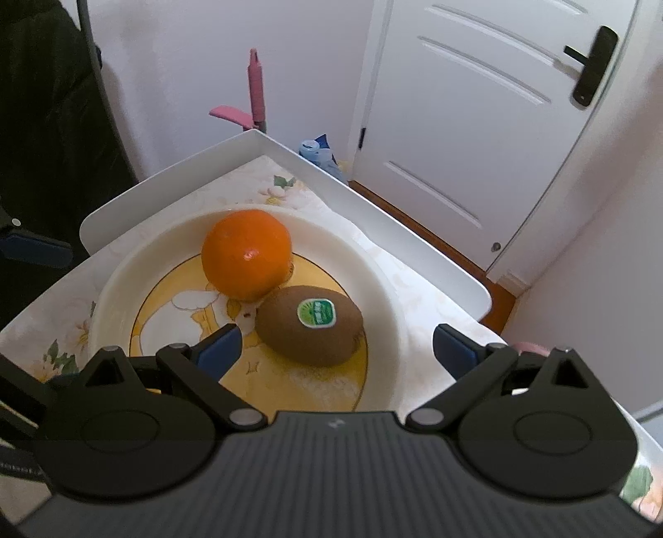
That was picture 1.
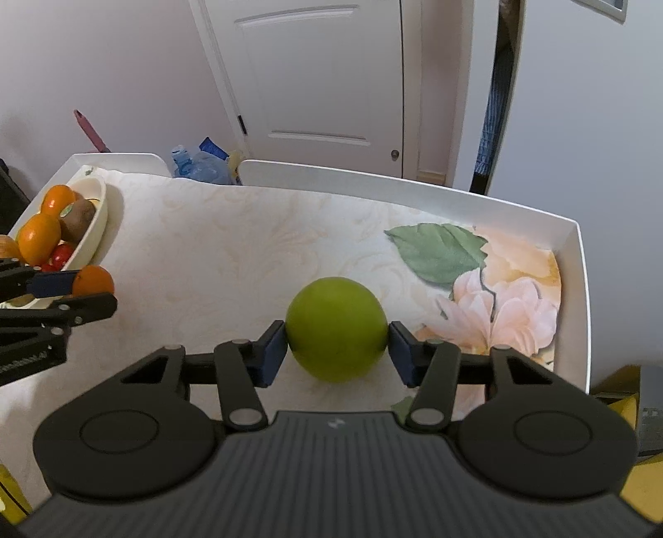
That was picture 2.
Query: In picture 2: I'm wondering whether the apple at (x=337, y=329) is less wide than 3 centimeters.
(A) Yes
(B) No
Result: (B)
